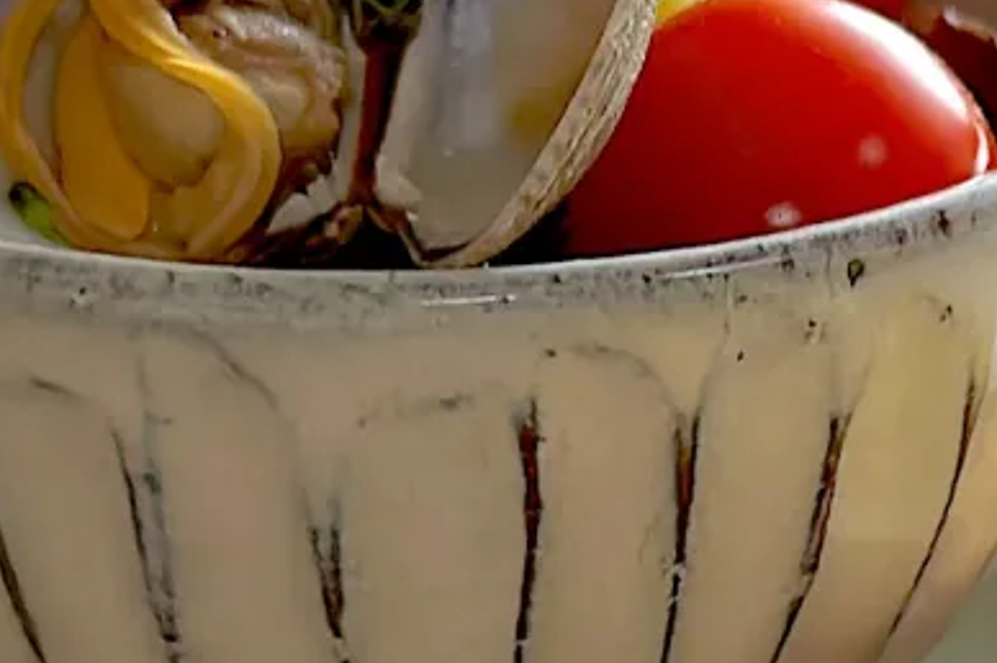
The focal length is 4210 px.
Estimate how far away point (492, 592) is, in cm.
31.0
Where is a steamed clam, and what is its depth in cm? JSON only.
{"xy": [253, 21], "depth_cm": 31.8}
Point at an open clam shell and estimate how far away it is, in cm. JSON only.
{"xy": [538, 6], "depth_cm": 32.1}
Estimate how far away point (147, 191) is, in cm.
31.3
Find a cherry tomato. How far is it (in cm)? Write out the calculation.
Position in the image: (772, 124)
Endpoints: (566, 201), (957, 83)
Size in pixels = sqrt((957 - 566)^2 + (201 - 83)^2) = 408 px
Physical size: about 3.1 cm
Distance from the camera = focal length * physical size / size in pixels = 4210 * 3.1 / 408 = 32.0 cm
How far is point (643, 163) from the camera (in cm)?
32.5
